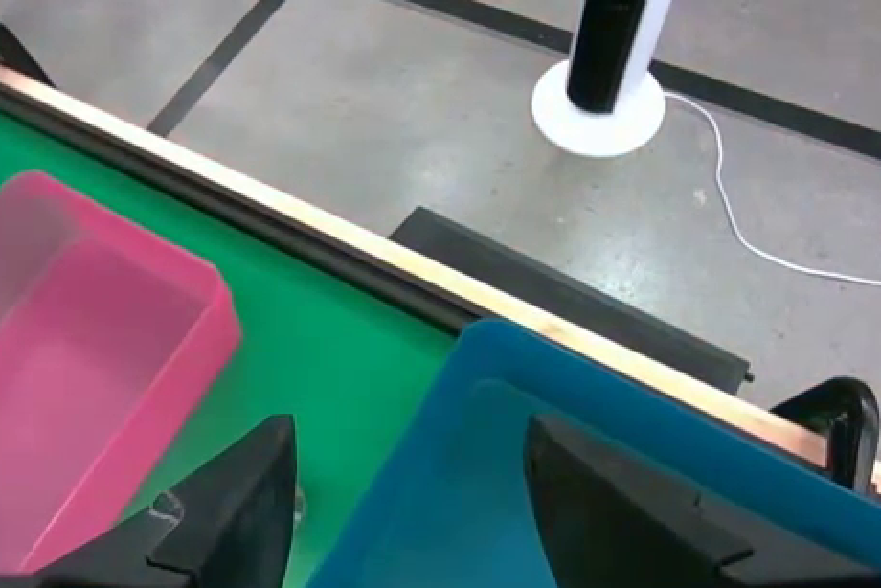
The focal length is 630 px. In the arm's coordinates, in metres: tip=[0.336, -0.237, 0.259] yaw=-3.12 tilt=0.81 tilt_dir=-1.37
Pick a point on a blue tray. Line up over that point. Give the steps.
Blue tray: pixel (470, 527)
Where the gripper would land: (471, 573)
Offset right in the picture ≈ 0.001 m
Offset up in the picture ≈ 0.024 m
Picture right, in the arm's axes = (cos(yaw), sin(yaw)) = (cos(-3.12), sin(-3.12)) = (-1.000, -0.022)
Picture up, in the arm's axes = (-sin(yaw), cos(yaw)) = (0.022, -1.000)
Move = offset right × picture right + offset up × picture up = 0.001 × (-1.000, -0.022) + 0.024 × (0.022, -1.000) = (0.000, -0.024) m
Target = tip + move = (0.336, -0.237) + (0.000, -0.024) = (0.336, -0.261) m
Distance to move = √(0.000² + (-0.024)²) = 0.024 m
Lined up to begin with (within 0.02 m)? 0.024 ≥ 0.02, so no
